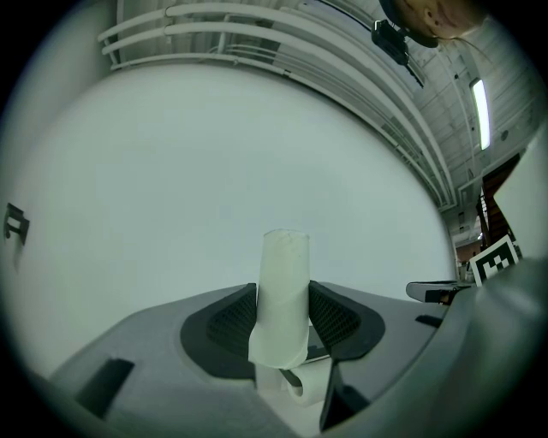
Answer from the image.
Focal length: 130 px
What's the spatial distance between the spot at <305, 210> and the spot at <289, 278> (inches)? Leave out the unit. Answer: 9.5
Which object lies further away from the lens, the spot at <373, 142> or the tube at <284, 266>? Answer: spot at <373, 142>
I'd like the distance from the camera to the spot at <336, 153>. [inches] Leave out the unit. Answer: 19.7
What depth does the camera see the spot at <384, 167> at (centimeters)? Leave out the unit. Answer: 70.4
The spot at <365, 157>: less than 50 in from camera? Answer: yes
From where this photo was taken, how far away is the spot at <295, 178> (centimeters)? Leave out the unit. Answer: 35.6
